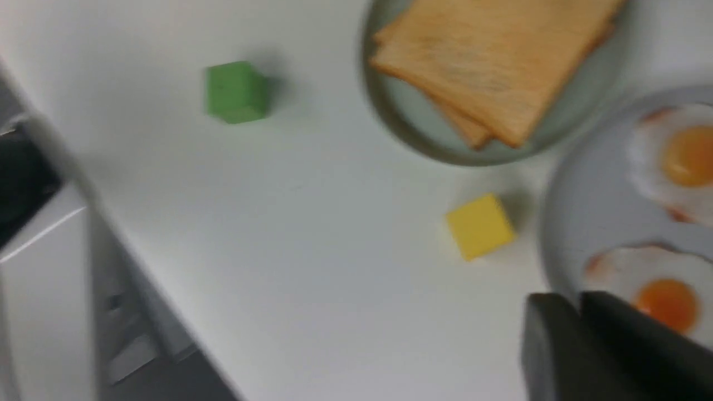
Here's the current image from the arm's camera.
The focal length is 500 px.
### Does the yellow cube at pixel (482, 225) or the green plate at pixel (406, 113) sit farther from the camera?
I'd go with the green plate.

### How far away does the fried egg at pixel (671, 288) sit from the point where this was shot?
I'd say 31.8 centimetres.

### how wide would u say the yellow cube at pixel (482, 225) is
I'd put it at 3.6 centimetres.

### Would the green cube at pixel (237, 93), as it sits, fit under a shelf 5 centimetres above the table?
Yes.

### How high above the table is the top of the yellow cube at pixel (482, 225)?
It reaches 3.6 centimetres.

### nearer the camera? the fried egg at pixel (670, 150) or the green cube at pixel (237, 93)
It looks like the fried egg is nearer.

